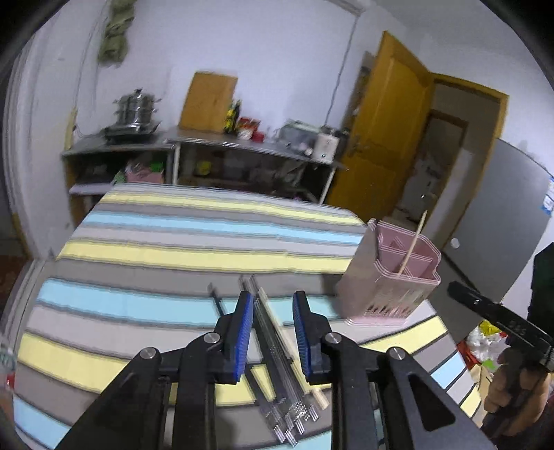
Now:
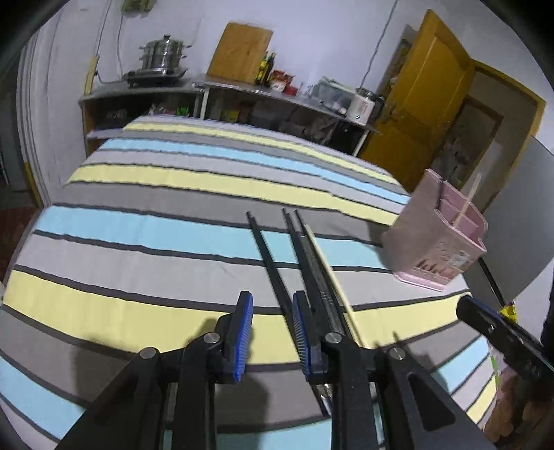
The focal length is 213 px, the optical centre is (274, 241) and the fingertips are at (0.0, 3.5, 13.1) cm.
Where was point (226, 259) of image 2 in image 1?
[194, 327]
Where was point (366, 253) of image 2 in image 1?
[318, 305]
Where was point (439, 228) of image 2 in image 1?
[379, 278]
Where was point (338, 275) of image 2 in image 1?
[287, 331]
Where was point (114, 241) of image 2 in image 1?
[107, 312]
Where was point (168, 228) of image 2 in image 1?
[147, 302]
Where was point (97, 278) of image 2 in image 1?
[97, 342]
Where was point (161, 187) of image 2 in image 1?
[139, 264]
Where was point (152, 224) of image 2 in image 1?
[134, 299]
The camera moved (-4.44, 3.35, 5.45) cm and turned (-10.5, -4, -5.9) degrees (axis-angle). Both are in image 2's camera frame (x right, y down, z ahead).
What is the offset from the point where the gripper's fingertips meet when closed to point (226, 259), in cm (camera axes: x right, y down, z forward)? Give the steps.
Same point in image 1: (194, 327)
Lens distortion: too large to triangulate
Estimated depth: about 20.8 cm
Right of the camera = (x - centre x) * depth / focal length = (226 - 274) * 20.8 / 213 = -4.7 cm
Down from the camera = (y - centre y) * depth / focal length = (259 - 241) * 20.8 / 213 = 1.8 cm
Offset = (right, down, depth) - fingertips = (-4.7, 1.8, 20.8) - (0.0, 3.5, 13.1) = (-4.7, -1.7, 7.7) cm
Is that point where the fingertips would close? no
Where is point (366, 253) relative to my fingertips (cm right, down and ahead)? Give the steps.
Same point in image 1: (318, 305)
Lens distortion: too large to triangulate
Estimated depth: about 28.0 cm
Right of the camera: about 13.0 cm
Down from the camera: about 1.6 cm
Offset = (right, down, depth) - fingertips = (13.0, 1.6, 28.0) - (0.0, 3.5, 13.1) = (13.0, -1.9, 14.9) cm
Is that point where the fingertips would close? no
